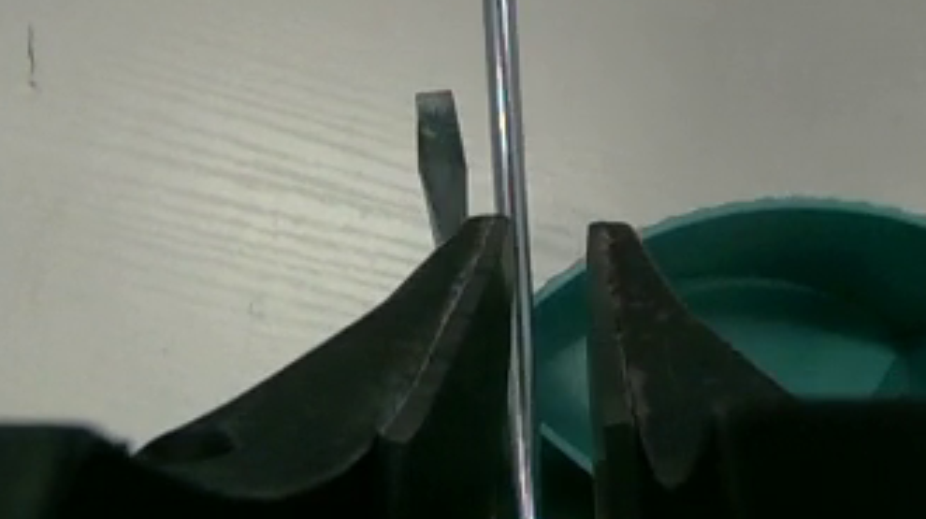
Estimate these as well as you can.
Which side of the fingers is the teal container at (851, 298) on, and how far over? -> Probably 0.063 meters right.
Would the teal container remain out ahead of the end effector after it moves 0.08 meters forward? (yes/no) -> no
